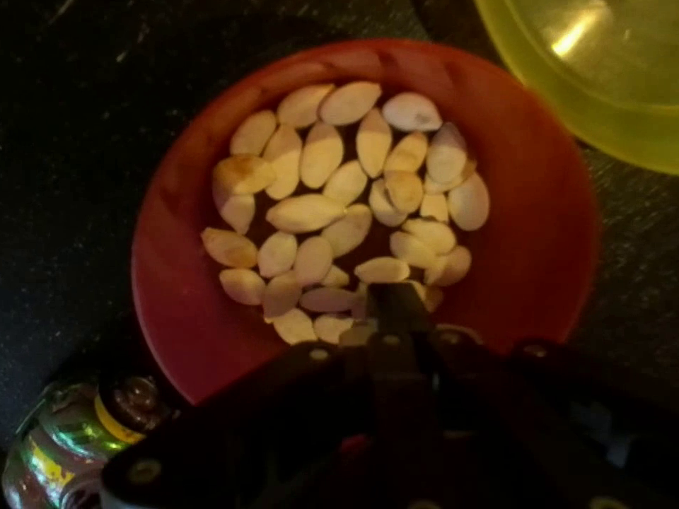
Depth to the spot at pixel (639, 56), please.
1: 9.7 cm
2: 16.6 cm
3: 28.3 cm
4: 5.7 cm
2

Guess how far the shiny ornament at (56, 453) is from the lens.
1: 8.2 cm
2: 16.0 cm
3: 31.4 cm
2

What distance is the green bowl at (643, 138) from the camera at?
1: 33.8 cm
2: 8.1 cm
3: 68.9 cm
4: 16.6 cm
4

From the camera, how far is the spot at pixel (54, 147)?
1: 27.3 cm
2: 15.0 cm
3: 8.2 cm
2

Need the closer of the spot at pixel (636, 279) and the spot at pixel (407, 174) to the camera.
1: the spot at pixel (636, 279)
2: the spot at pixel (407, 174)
2

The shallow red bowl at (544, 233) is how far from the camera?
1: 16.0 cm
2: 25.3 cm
1

